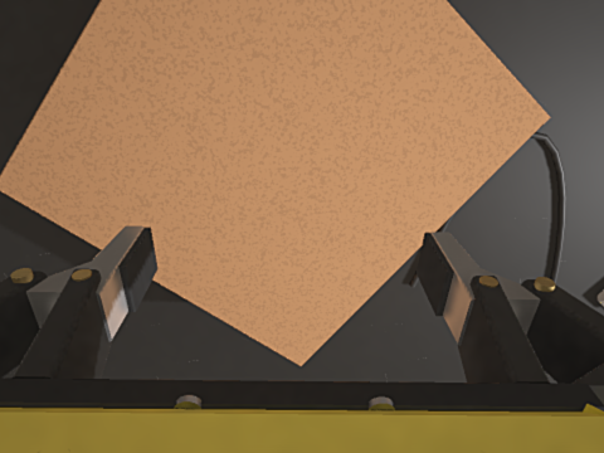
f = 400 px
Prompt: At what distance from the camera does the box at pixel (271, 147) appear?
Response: 23.7 centimetres.

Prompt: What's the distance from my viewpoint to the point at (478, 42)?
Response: 22.3 centimetres.

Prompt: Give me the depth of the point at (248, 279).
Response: 27.1 centimetres.

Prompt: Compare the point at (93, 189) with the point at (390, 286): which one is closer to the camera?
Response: The point at (93, 189).

